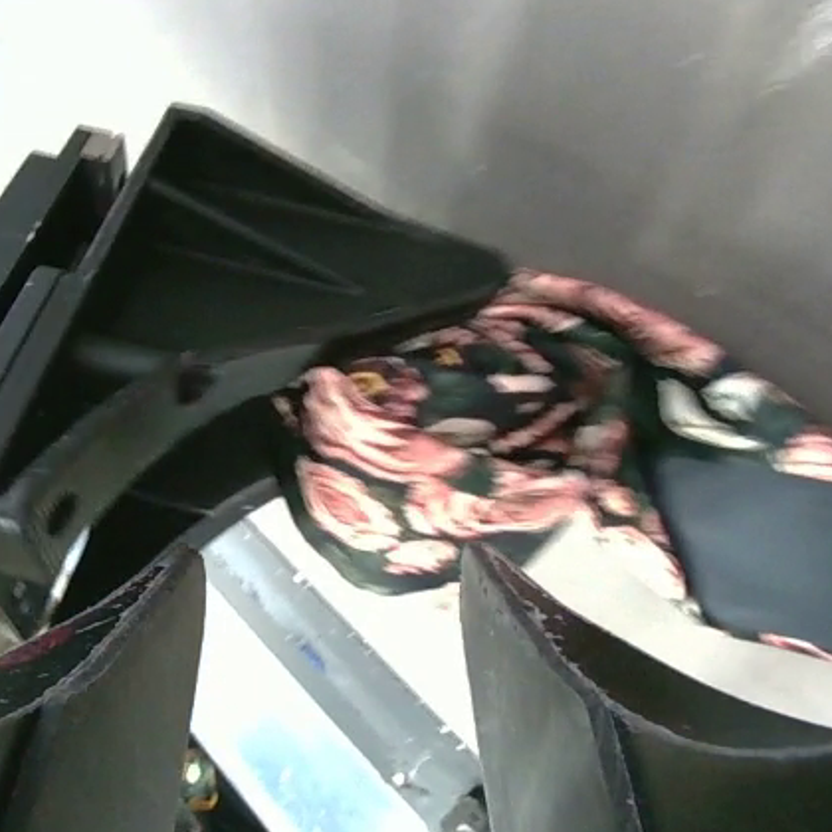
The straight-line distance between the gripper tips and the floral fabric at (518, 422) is 1.8 inches.
